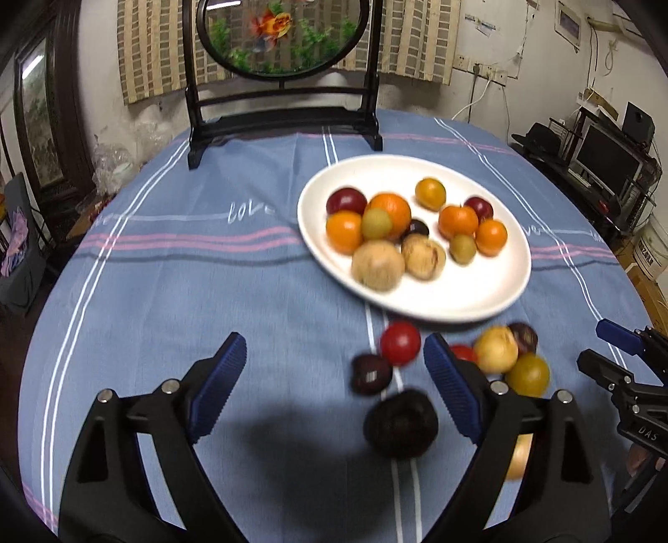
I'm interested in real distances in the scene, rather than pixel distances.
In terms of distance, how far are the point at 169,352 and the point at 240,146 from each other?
382mm

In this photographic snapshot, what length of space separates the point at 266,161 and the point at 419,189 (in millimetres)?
233

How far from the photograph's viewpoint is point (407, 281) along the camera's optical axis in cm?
22.3

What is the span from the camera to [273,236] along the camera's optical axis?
0.808ft

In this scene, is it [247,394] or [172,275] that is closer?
[247,394]

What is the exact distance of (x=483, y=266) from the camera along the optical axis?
9.42 inches

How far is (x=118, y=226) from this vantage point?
25.0cm

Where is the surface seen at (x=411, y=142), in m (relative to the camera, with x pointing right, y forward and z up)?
(0.153, 0.455, 0.245)

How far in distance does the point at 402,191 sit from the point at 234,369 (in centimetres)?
29.6

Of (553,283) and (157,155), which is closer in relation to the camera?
(553,283)

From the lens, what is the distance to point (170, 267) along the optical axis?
22.1 centimetres

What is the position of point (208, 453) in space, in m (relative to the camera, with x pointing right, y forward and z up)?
(-0.083, 0.121, -0.125)

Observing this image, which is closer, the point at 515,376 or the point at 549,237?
the point at 515,376

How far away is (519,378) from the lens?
136 mm

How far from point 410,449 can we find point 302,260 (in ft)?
0.577

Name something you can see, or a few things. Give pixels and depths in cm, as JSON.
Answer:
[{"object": "dark fruit", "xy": [400, 423], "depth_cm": 12.7}]

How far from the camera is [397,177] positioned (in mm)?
332

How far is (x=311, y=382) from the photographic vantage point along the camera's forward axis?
0.164m
